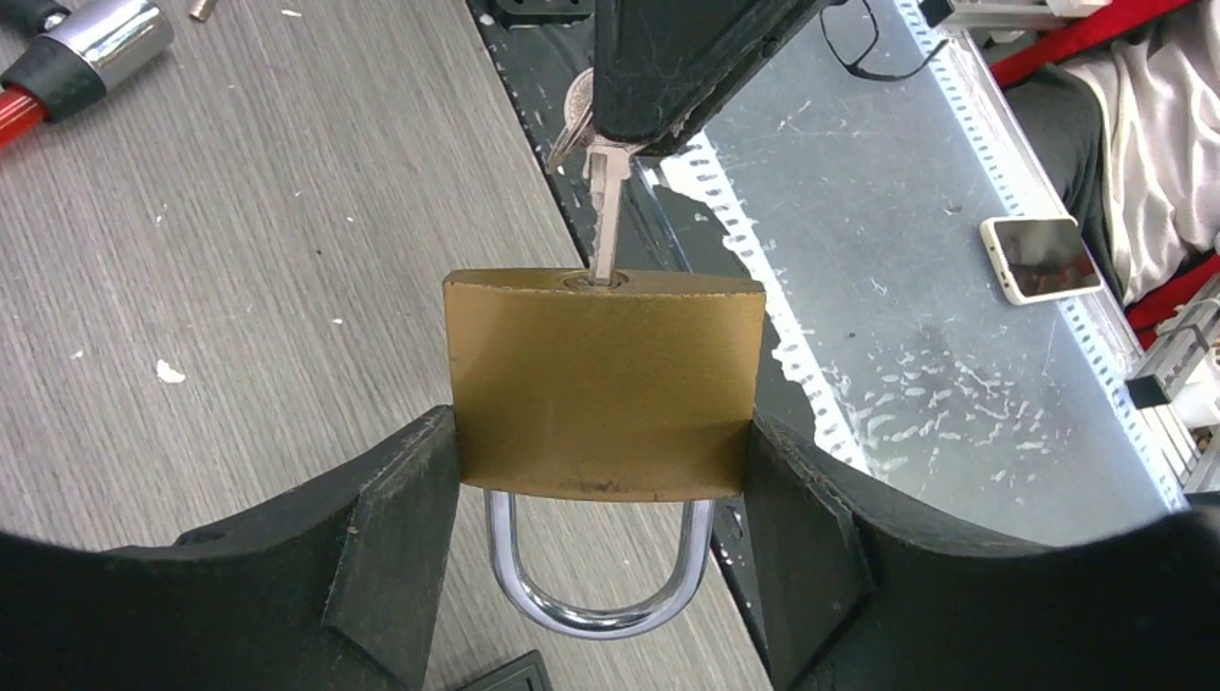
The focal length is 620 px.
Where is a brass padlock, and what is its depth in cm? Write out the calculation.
Pixel: (603, 375)
Endpoints: (452, 385), (754, 385)
Size in the image = 754 - 452 = 302 px
Actual size ~ 6.5 cm
Distance from the camera = focal length * actual size / size in the image = 620 * 6.5 / 302 = 13.3 cm
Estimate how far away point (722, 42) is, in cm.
10.4
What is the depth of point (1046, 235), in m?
0.583
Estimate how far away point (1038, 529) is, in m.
0.450
